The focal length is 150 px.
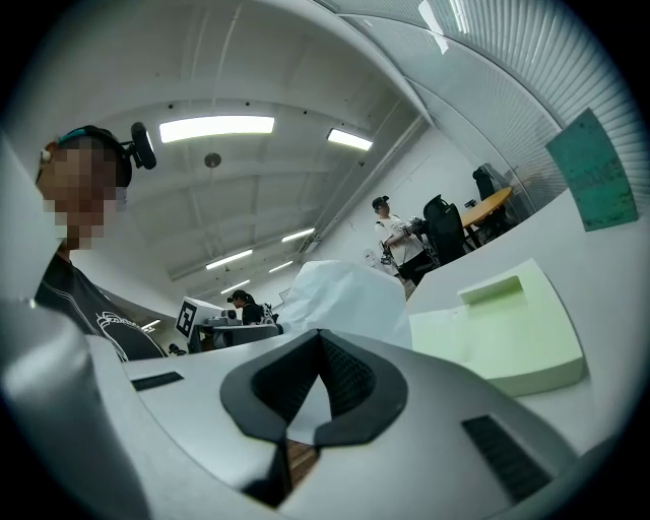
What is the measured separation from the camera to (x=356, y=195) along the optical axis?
4.58 metres

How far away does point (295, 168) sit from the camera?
3.49m

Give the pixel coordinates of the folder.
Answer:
(499, 325)

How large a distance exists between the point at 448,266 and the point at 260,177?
3.84 m

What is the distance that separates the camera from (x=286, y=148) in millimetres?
2858

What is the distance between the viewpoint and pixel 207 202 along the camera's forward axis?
9.318ft

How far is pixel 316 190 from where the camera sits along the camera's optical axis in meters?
4.81

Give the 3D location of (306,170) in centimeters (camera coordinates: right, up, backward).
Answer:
(-50.2, 242.9, -374.4)

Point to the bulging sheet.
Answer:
(346, 296)

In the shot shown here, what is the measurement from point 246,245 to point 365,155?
4.79m

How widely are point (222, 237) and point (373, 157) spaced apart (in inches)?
191.04

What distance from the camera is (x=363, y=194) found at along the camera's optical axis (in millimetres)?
4798

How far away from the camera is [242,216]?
3928mm

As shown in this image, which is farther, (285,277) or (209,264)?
(285,277)

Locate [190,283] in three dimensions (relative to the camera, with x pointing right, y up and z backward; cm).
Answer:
(-494.0, -84.5, -455.3)

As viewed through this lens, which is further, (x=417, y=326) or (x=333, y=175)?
(x=333, y=175)

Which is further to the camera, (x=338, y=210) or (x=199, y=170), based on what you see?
(x=338, y=210)

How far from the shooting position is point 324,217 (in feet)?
18.77

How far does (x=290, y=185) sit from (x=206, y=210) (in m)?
2.28
